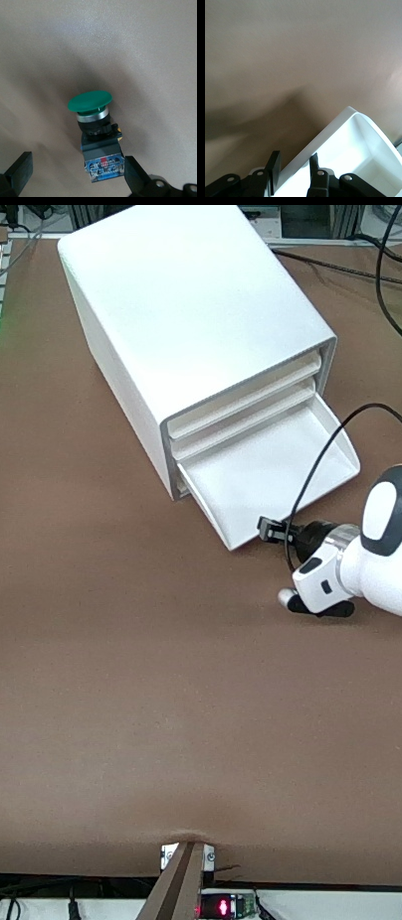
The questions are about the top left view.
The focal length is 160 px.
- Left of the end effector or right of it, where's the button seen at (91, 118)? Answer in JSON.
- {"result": "right"}
